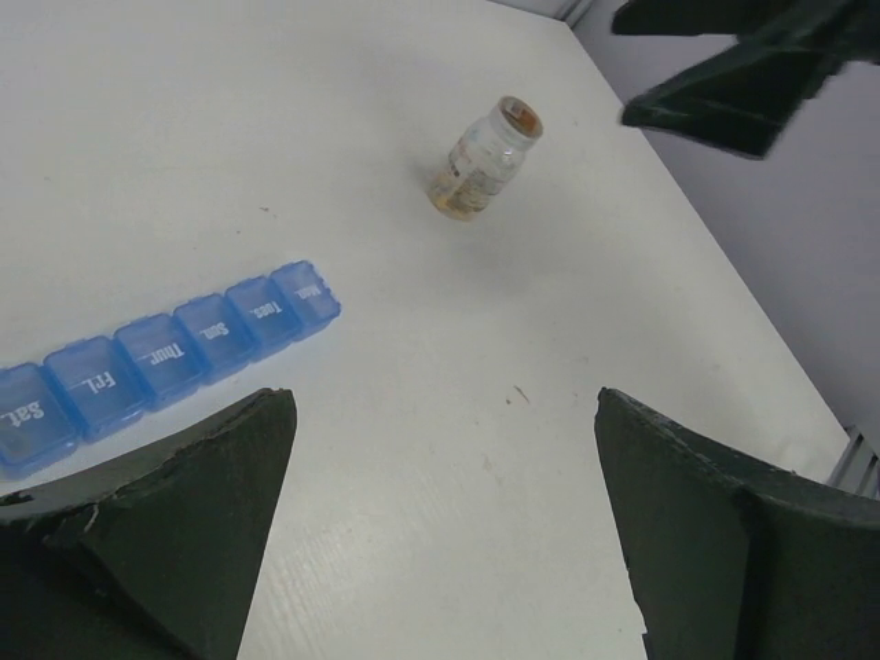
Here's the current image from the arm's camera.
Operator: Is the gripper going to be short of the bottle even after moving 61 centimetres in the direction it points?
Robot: no
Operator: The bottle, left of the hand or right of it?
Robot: right
